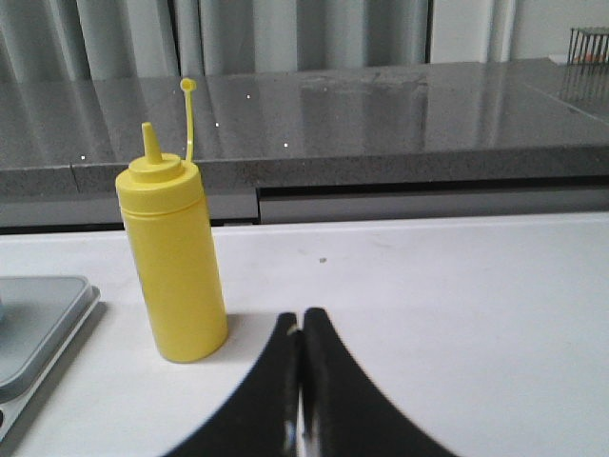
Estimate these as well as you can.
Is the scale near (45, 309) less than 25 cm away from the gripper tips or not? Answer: no
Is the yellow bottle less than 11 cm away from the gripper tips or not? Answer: no
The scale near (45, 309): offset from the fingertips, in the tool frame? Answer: left: 22.6 cm, down: 14.8 cm and forward: 26.1 cm
